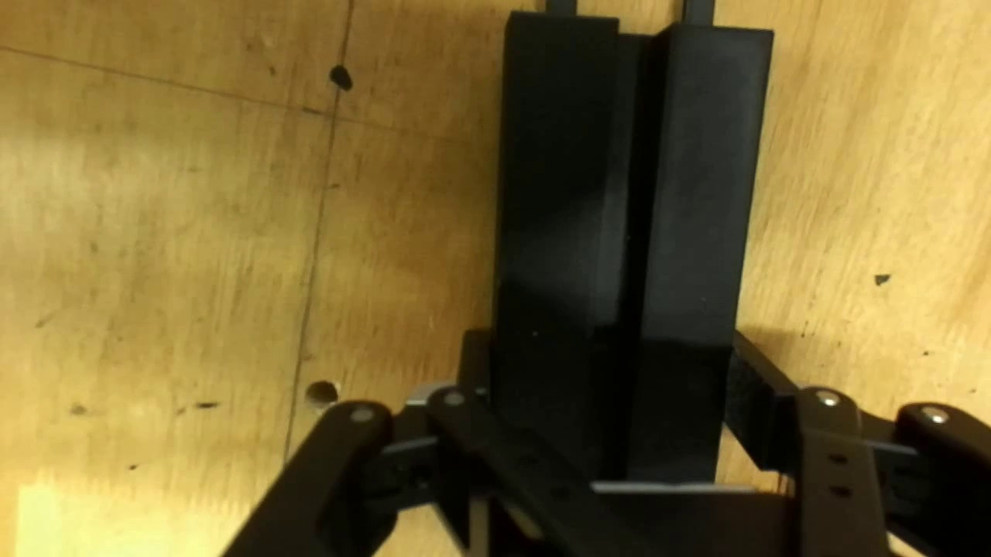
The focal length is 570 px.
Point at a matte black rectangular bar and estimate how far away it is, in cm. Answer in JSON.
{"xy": [707, 63], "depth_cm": 13.2}
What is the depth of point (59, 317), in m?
0.16
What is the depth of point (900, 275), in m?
0.17
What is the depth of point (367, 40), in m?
0.15
